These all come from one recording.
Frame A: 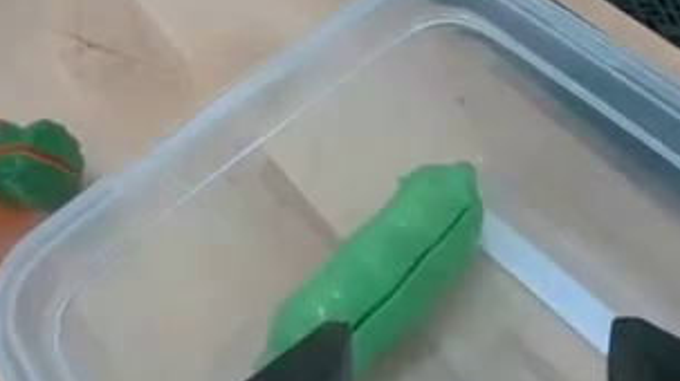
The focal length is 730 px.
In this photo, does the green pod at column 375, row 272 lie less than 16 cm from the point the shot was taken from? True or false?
False.
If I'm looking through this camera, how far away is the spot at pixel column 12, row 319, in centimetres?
18.8 cm.
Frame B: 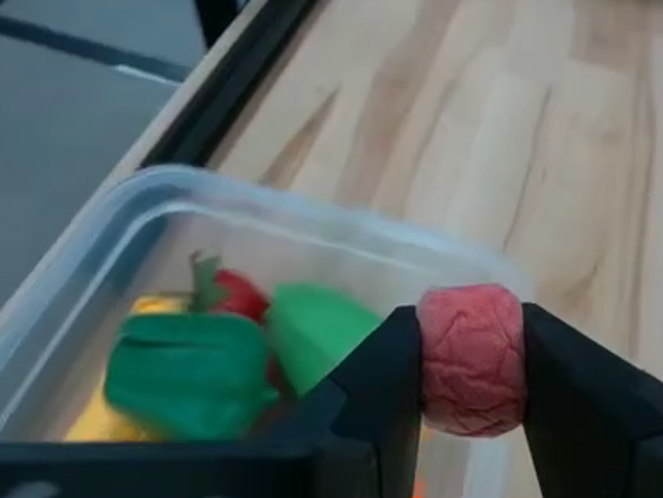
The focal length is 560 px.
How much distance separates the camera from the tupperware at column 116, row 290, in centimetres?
23.9 cm.
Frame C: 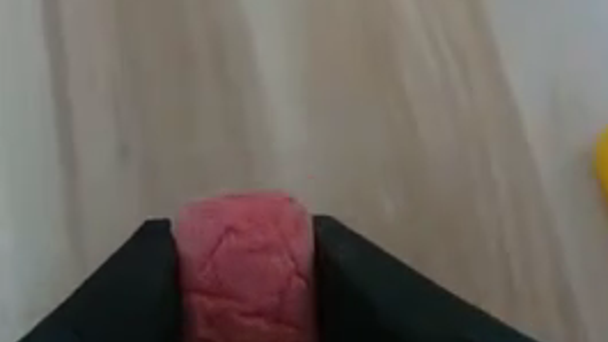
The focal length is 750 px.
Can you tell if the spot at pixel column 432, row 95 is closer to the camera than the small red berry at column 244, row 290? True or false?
False.
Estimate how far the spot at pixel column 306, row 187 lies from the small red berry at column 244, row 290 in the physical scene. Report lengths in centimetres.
3.5 cm.
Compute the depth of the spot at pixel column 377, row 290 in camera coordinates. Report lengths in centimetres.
8.4 cm.
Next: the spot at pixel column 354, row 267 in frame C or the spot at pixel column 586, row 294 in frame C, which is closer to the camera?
The spot at pixel column 354, row 267 in frame C.
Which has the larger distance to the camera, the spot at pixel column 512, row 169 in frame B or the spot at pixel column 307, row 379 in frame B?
The spot at pixel column 512, row 169 in frame B.
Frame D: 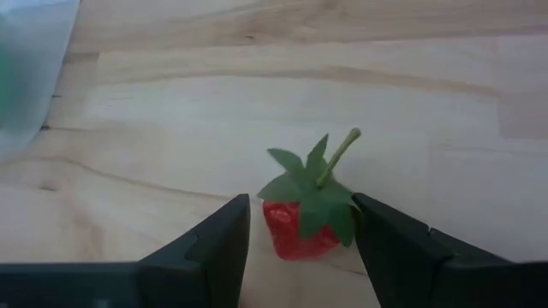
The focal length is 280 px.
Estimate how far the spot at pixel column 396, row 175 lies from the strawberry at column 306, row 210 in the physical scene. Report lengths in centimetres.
4.7 cm.
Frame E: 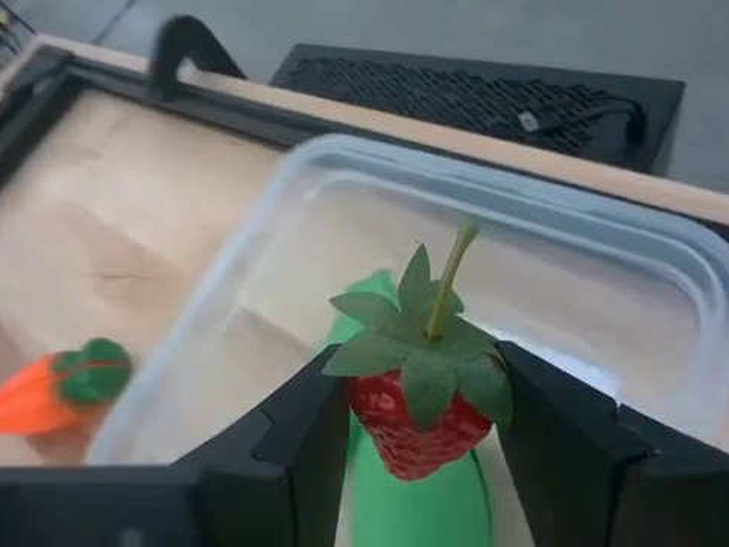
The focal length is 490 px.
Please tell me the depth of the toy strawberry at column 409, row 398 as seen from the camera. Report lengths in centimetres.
9.0 cm.
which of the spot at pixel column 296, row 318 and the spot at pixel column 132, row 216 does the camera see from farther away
The spot at pixel column 132, row 216.
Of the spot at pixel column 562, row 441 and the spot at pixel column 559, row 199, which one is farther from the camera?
The spot at pixel column 559, row 199.
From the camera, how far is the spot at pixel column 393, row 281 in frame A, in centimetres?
21.1 cm.
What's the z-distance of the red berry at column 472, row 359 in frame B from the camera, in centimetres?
9.2 cm.
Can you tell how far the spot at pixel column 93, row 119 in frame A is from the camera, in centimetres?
32.2 cm.
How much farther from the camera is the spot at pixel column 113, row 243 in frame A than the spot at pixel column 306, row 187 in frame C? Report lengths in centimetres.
7.8 cm.
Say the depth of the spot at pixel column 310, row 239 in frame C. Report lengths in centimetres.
10.1 cm.
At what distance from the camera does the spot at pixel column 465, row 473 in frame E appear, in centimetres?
15.0 cm.
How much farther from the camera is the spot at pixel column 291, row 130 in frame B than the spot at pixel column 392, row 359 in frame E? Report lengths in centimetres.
24.8 cm.
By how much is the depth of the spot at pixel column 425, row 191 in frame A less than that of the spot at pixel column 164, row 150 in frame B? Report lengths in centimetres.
9.0 cm.
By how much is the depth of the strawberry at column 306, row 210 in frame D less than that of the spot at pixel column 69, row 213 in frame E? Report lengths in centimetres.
29.1 cm.
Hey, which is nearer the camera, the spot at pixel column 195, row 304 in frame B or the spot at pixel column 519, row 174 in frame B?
The spot at pixel column 195, row 304 in frame B.
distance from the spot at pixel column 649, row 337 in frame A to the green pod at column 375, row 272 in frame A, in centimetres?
12.3 cm.
